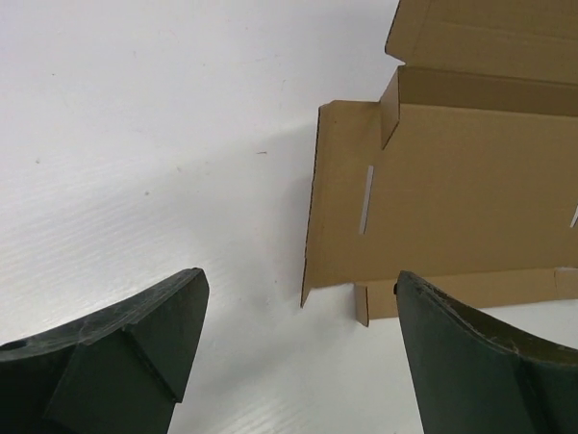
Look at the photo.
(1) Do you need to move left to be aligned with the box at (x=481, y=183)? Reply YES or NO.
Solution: NO
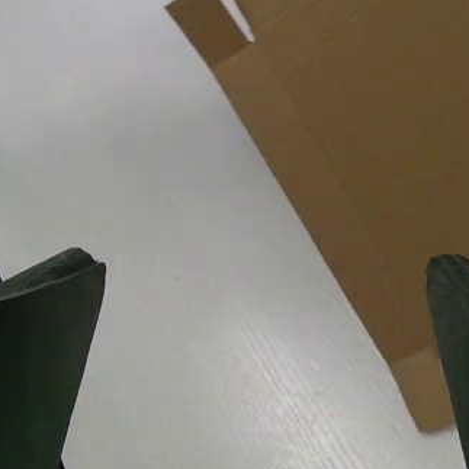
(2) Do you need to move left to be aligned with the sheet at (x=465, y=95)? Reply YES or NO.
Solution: NO
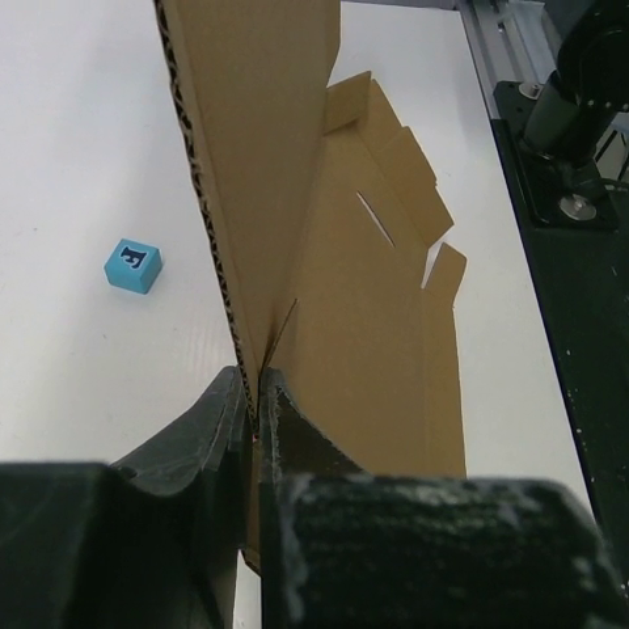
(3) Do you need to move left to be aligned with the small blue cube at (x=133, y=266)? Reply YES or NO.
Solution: YES
